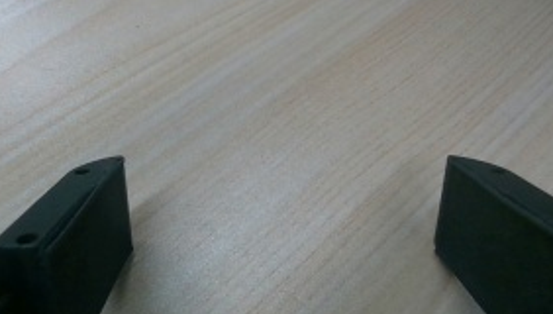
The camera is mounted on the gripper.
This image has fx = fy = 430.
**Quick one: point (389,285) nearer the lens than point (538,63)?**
Yep.

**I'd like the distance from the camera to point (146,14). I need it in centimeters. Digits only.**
14.0

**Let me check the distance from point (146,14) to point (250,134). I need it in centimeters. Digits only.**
5.8

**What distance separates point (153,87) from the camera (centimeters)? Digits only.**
12.6

